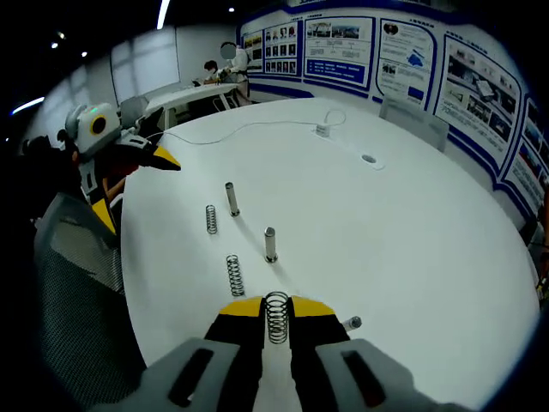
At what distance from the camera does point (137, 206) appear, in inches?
11.8 in.
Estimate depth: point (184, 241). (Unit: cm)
24.6 cm.
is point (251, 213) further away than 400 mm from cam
No.
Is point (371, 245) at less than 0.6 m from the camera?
Yes.
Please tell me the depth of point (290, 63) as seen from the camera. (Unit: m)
2.307 m.
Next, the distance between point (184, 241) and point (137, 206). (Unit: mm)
173 mm.
